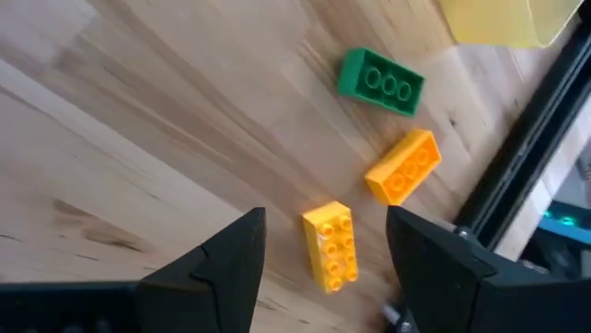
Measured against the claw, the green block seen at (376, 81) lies right.
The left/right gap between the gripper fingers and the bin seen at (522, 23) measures 0.148 meters to the right.
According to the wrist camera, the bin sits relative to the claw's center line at 0.078 meters up.
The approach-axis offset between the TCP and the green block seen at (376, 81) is 0.120 meters.
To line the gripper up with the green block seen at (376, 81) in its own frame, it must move 0.038 meters up.
